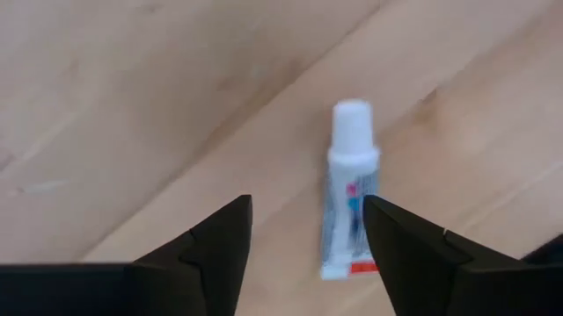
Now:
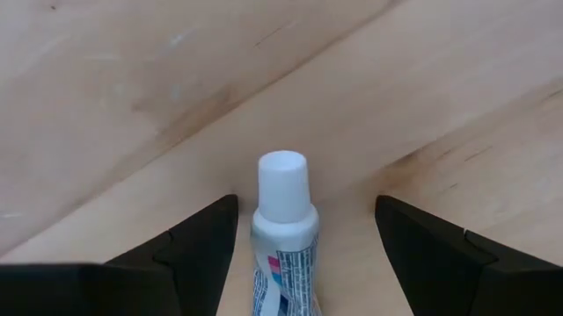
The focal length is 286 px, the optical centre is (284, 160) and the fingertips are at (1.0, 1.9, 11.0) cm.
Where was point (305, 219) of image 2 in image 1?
[370, 151]
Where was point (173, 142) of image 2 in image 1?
[255, 110]
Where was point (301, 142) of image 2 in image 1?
[355, 91]
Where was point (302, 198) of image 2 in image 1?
[367, 135]
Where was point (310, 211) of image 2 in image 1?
[374, 142]
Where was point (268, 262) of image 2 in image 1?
[346, 188]
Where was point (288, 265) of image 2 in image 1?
[363, 187]
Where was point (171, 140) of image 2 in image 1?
[253, 109]
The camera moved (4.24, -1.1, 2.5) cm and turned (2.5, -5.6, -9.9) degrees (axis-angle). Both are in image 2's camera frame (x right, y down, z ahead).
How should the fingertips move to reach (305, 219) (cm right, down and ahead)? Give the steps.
In image 1: (370, 151)
Lens distortion: small
Without the rotation = (370, 151) rotated by (-2.5, 5.6, 9.9) degrees = (401, 181)
Parallax in x = 401 - 305 = 96 px
Pixels from centre = 401 - 284 = 117 px
Depth = (focal length · move right - pixels from centre · move ahead) / parallax = (286 · 4.24 - 117 · 2.5) / 96 = (1212.64 - 292.5) / 96 = 920.14 / 96 = 9.6 cm
Right of the camera = (x - centre x) · depth / focal length = (305 - 284) · 9.6 / 286 = 0.7 cm
Down from the camera = (y - centre y) · depth / focal length = (219 - 160) · 9.6 / 286 = 2.0 cm
From the fingertips = (right, down, depth) - fingertips = (0.7, 2.0, 9.6) - (1.0, 1.9, 11.0) = (-0.3, 0.1, -1.4) cm
Between the fingers? yes
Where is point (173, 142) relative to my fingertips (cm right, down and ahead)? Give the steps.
In image 1: (255, 110)
Lens distortion: small
Without the rotation = (255, 110) rotated by (-2.5, 5.6, 9.9) degrees = (291, 121)
Parallax in x = 291 - 173 = 118 px
Pixels from centre = 291 - 284 = 7 px
Depth = (focal length · move right - pixels from centre · move ahead) / parallax = (286 · 4.24 - 7 · 2.5) / 118 = (1212.64 - 17.5) / 118 = 1195.14 / 118 = 10.1 cm
Right of the camera = (x - centre x) · depth / focal length = (173 - 284) · 10.1 / 286 = -3.9 cm
Down from the camera = (y - centre y) · depth / focal length = (142 - 160) · 10.1 / 286 = -0.6 cm
From the fingertips = (right, down, depth) - fingertips = (-3.9, -0.6, 10.1) - (1.0, 1.9, 11.0) = (-4.9, -2.5, -0.9) cm
Between the fingers? no
